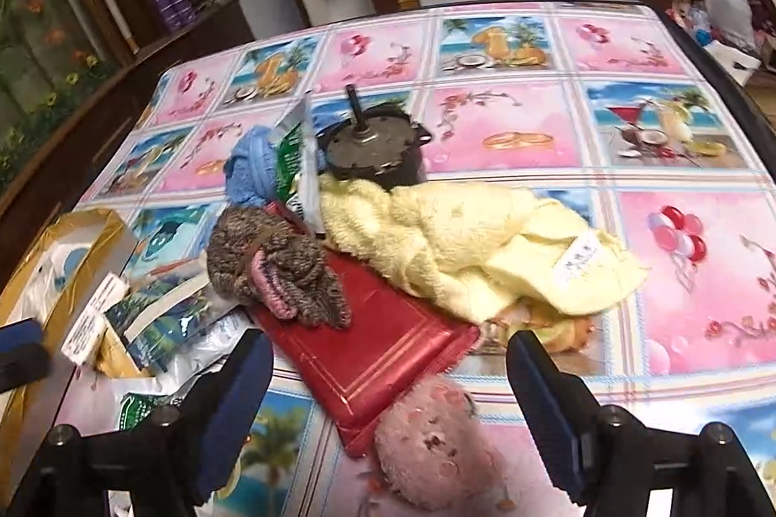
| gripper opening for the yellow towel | 6.9 cm |
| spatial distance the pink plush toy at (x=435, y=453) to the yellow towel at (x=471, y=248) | 9.4 cm |
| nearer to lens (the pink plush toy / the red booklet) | the pink plush toy |
